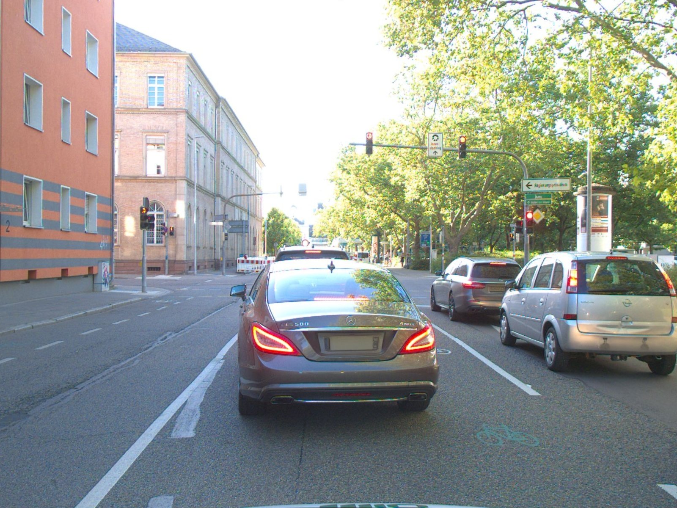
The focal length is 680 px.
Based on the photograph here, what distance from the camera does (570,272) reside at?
9.21m

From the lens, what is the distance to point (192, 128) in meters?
46.6

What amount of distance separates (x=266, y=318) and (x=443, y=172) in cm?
5027

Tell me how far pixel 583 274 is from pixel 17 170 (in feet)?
51.2

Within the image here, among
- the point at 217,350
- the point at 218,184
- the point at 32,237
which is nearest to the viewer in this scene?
the point at 217,350

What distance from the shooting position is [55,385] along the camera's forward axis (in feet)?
27.0

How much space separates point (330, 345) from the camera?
571 cm

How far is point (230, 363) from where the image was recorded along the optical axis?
9695 mm

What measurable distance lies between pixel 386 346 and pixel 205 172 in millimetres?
48478

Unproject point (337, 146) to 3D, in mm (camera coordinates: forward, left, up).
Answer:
(71824, 58, 10754)

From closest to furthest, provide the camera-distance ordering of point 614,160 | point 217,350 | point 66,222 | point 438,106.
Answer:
point 217,350 < point 66,222 < point 614,160 < point 438,106

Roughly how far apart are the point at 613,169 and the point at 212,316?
42.5 m

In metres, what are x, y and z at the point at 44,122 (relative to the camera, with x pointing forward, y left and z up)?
(20.43, 8.82, 3.76)

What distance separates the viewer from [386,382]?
223 inches

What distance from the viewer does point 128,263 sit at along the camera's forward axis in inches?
1730

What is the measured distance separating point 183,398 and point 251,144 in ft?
240

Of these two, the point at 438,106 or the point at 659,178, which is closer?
the point at 659,178

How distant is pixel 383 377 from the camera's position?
5609mm

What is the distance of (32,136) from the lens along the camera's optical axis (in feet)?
64.6

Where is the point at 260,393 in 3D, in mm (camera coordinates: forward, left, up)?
(5688, 653, -1108)

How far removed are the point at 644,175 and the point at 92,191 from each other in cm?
1828

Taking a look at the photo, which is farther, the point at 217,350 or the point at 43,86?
the point at 43,86
